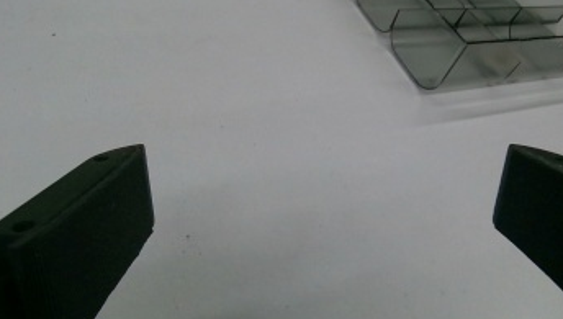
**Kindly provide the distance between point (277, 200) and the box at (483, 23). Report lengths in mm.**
Close to 231 mm.

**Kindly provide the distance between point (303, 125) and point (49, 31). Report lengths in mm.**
Close to 153 mm.

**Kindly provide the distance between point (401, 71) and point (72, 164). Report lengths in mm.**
Close to 201 mm.

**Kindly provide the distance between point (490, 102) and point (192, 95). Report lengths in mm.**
Close to 195 mm.

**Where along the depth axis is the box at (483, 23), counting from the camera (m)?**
The camera is 0.270 m from the box at (483, 23).

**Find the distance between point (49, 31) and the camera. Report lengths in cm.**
Approximately 20.3 cm.

